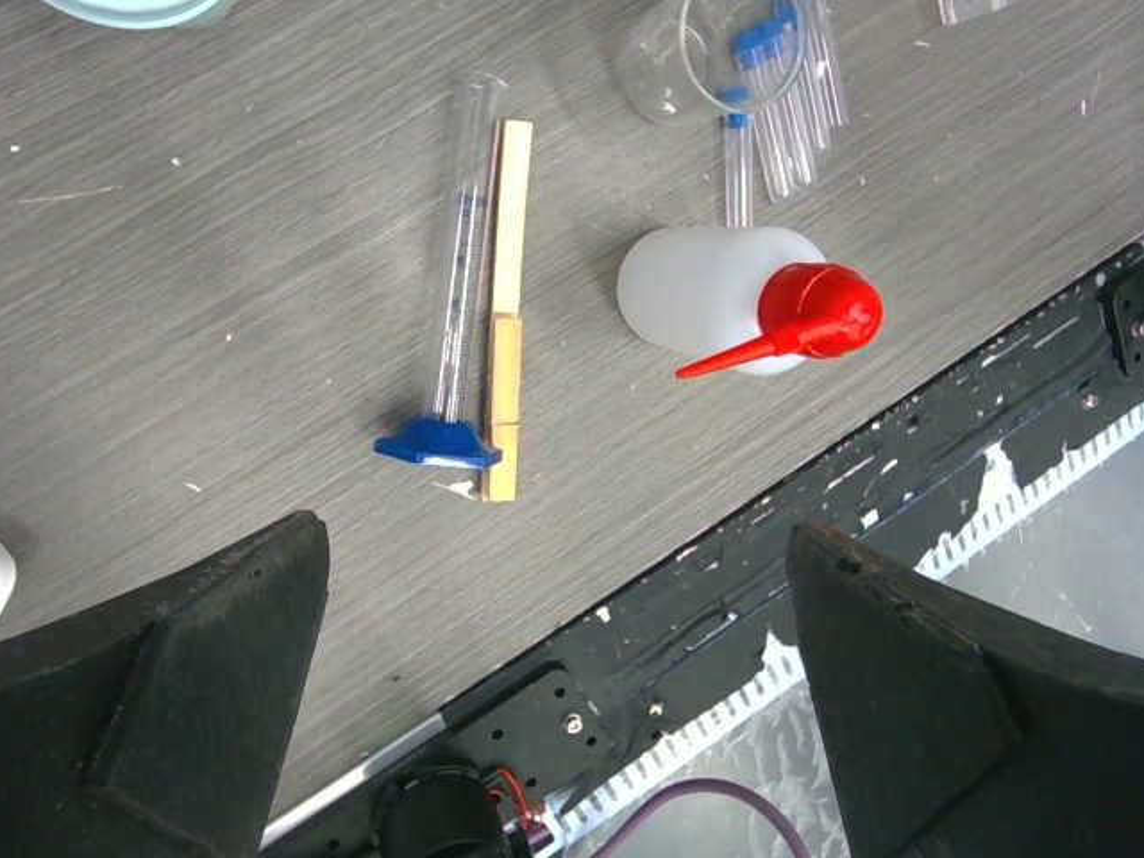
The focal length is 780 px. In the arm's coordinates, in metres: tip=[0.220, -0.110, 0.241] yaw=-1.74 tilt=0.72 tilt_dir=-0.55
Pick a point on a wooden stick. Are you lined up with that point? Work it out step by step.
Wooden stick: pixel (497, 490)
Spot straight below the gripper: (409, 373)
Gap right in the picture ≈ 0.038 m
Gap up in the picture ≈ -0.056 m
Picture right, in the arm's axes = (cos(yaw), sin(yaw)) = (cos(-1.74), sin(-1.74)) = (-0.168, -0.986)
Picture up, in the arm's axes = (-sin(yaw), cos(yaw)) = (0.986, -0.168)
Move = gap right · picture right + gap up · picture up = 0.038 · (-0.168, -0.986) + (-0.056) · (0.986, -0.168) = (-0.062, -0.028) m
New position = tip + move = (0.220, -0.110) + (-0.062, -0.028) = (0.158, -0.138) m
Distance to move = √((-0.062)² + (-0.028)²) = 0.068 m
Lined up (within 0.02 m)? 0.068 ≥ 0.02, so no
